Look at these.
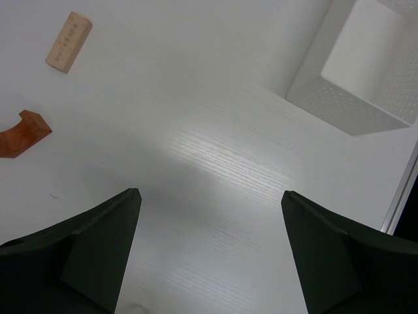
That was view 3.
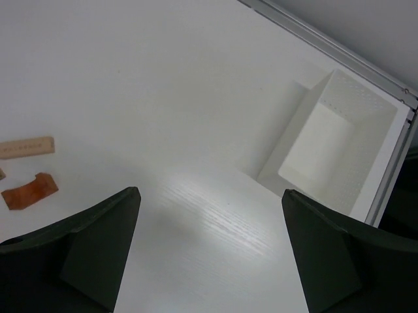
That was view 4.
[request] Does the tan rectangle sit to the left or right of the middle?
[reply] left
